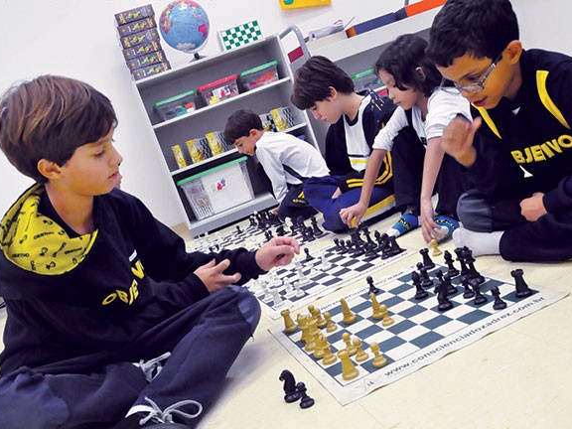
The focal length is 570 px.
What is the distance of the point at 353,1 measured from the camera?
14.1ft

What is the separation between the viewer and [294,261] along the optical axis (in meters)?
2.11

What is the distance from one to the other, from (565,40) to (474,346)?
3653mm

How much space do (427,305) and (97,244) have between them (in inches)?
29.9

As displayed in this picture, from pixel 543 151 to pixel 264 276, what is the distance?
1.05m

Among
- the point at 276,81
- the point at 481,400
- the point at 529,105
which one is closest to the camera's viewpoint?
the point at 481,400

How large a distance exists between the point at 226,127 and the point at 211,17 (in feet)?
4.62

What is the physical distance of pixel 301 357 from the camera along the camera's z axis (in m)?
1.26

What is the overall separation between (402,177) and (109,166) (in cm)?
125

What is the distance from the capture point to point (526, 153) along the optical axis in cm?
140

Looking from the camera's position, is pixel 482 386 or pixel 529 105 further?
pixel 529 105

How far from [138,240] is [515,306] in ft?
2.97

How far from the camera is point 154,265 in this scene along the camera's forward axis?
152 cm

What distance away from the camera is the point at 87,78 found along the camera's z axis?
13.1 ft

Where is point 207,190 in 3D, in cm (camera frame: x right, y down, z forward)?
(-52, -16, 377)

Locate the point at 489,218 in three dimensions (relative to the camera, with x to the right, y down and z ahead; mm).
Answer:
(550, 12, 1556)

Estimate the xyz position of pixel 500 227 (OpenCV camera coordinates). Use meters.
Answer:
(0.57, 0.04, 1.53)

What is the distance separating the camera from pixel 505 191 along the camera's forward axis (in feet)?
5.02

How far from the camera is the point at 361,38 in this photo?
144 inches

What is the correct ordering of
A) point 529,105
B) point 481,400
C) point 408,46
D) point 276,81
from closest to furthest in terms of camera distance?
point 481,400, point 529,105, point 408,46, point 276,81

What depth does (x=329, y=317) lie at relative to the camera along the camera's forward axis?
4.49ft

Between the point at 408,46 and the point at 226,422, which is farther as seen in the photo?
the point at 408,46
